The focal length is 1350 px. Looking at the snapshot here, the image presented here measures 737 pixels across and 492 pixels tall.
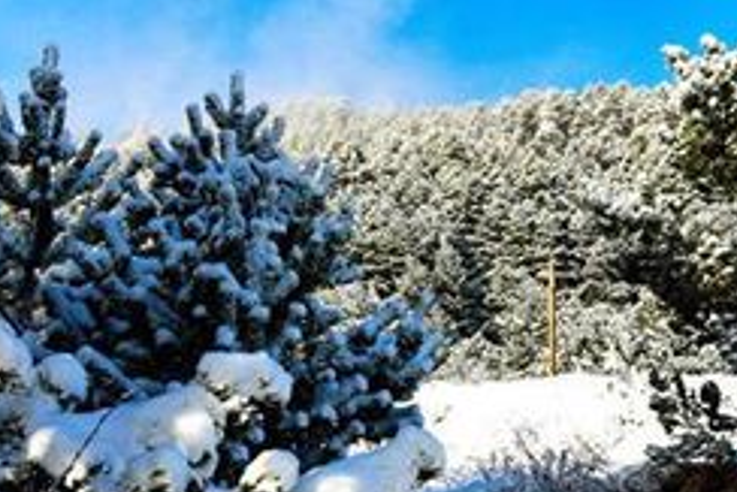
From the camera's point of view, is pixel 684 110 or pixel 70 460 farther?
pixel 684 110

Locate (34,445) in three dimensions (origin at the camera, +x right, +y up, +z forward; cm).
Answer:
(-87, -52, 363)

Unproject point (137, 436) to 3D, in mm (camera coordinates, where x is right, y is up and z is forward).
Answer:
(-611, -503, 3672)

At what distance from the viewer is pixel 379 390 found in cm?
748

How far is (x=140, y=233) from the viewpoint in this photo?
7.52 metres

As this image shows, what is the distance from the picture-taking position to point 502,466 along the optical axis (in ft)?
50.2

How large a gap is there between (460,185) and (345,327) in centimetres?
5298

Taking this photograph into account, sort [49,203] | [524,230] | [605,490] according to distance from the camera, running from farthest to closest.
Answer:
1. [524,230]
2. [605,490]
3. [49,203]

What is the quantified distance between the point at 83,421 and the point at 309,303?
3.55 meters

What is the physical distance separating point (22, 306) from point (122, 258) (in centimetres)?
77

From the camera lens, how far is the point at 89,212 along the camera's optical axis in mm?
7183

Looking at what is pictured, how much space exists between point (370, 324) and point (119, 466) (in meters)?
4.11

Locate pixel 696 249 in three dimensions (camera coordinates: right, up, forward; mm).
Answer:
(2823, -27, 11459)

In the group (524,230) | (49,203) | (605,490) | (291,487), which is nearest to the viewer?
(291,487)

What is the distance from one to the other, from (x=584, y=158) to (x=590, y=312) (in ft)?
76.7

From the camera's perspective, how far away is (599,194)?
11.4 m

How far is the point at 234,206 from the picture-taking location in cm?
711

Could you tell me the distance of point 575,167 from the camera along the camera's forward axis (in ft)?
198

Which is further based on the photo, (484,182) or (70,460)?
(484,182)

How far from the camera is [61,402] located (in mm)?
4093

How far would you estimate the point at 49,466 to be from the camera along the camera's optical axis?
3.59 m

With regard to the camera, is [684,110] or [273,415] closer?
[273,415]

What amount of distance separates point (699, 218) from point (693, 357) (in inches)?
50.1
